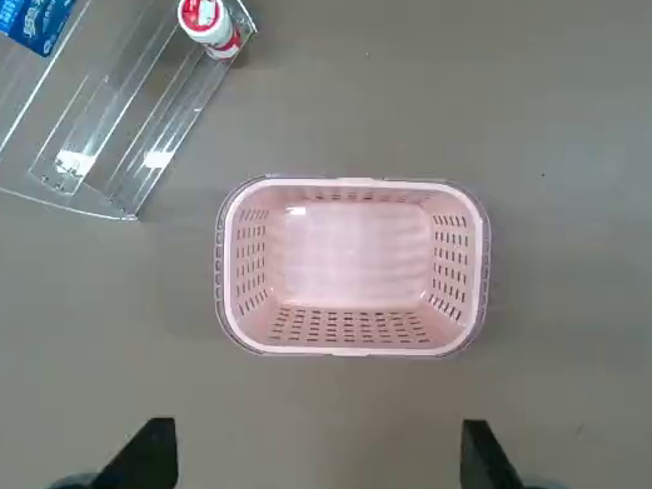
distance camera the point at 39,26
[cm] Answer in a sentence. It's 46.7 cm away.
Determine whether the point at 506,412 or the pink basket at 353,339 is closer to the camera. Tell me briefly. the pink basket at 353,339
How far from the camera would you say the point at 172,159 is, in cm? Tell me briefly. 70.3 cm from the camera.
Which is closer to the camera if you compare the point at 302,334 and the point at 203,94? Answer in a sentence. It looks like the point at 302,334 is nearer.
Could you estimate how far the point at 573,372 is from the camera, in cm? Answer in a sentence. The point at 573,372 sits about 70.9 cm away.
